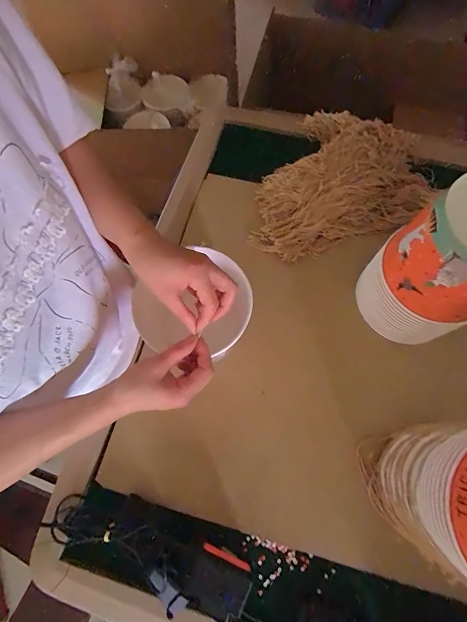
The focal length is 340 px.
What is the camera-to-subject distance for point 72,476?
0.508 meters

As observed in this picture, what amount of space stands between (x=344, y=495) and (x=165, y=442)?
0.947ft

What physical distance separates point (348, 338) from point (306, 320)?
0.260 ft

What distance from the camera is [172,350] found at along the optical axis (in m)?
0.375

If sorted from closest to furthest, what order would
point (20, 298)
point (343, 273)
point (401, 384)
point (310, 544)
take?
1. point (20, 298)
2. point (310, 544)
3. point (401, 384)
4. point (343, 273)

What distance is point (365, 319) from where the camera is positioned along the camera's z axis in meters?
0.585

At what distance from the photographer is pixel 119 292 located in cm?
47.0

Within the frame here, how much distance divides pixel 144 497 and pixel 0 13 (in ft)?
1.857

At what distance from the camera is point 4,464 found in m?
0.330

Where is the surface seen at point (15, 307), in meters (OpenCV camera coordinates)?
(-0.187, -0.003, 0.289)

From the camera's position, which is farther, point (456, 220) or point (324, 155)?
point (324, 155)

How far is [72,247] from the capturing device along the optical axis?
33.6 centimetres

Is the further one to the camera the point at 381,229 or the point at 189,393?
the point at 381,229

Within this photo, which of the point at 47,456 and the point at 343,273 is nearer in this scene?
the point at 47,456

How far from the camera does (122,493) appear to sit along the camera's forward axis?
50.0 centimetres

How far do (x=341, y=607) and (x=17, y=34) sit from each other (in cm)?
72.8

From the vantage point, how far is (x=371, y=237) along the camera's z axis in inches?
24.26

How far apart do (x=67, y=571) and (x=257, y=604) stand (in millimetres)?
266

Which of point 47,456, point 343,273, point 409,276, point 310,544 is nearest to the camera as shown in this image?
point 47,456

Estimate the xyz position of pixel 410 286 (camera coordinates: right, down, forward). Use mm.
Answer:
(231, -32, 439)

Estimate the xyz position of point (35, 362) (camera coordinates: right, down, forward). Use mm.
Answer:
(-193, 50, 327)

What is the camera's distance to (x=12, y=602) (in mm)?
730

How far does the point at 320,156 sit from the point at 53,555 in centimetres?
76.6
